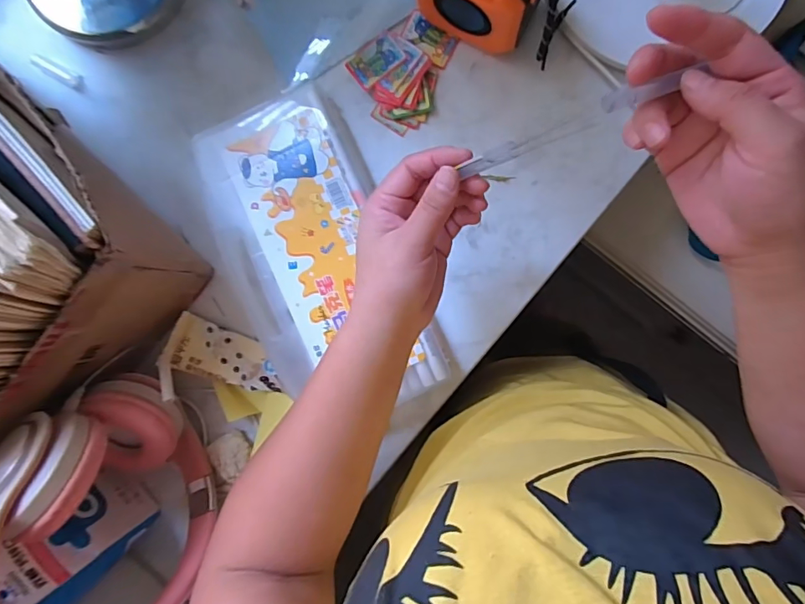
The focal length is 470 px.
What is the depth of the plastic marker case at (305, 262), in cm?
41.6
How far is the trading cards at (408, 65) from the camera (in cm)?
42.3
